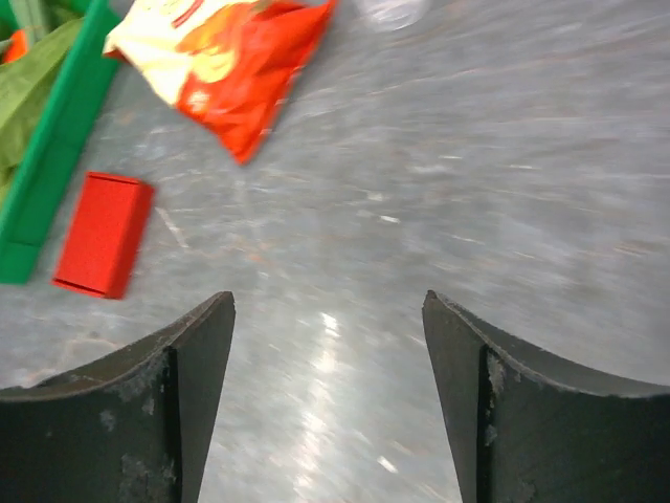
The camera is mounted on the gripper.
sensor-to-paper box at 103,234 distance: 433 mm
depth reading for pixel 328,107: 409 mm
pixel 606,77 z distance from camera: 333 mm
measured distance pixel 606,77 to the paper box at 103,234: 497 mm
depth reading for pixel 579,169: 326 mm
